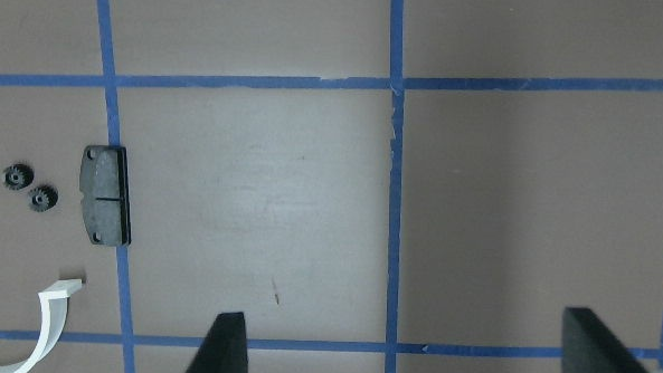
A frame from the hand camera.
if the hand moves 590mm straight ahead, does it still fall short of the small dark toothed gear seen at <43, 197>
No
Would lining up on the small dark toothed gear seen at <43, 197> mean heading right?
No
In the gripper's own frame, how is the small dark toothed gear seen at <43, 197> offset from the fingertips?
Left by 289mm, down by 28mm, forward by 282mm
